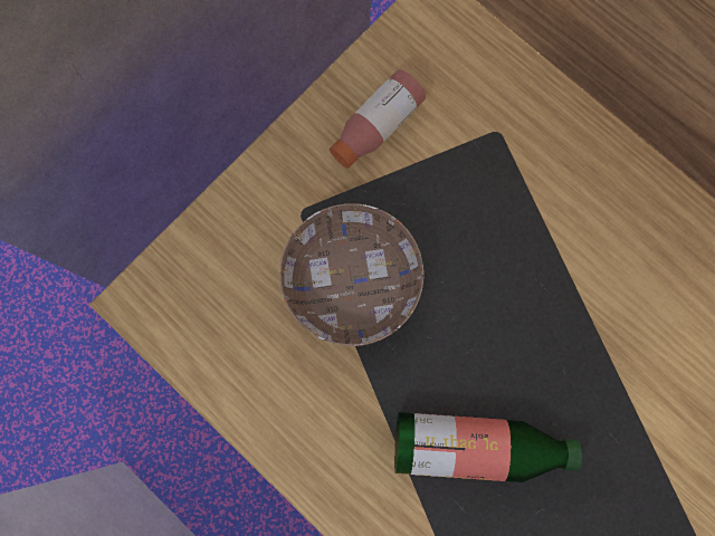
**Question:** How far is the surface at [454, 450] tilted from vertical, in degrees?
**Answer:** 86 deg

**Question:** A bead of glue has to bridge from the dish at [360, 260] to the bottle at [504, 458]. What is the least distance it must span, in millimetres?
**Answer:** 74 mm

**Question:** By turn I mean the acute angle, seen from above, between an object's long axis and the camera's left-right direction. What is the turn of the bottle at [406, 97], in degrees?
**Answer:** 47 deg

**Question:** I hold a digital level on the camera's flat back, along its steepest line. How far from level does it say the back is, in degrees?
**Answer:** 11 deg

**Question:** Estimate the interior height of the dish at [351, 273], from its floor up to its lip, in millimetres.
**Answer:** 55 mm

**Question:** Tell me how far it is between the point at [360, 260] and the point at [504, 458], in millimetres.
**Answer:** 252 mm

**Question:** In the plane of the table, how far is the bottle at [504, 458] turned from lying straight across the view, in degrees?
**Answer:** 4 deg

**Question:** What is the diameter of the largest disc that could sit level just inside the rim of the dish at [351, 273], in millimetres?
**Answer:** 142 mm

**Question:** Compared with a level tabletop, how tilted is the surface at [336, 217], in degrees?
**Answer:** 74 deg

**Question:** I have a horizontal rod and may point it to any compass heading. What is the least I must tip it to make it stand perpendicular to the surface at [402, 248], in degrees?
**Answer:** 24 deg

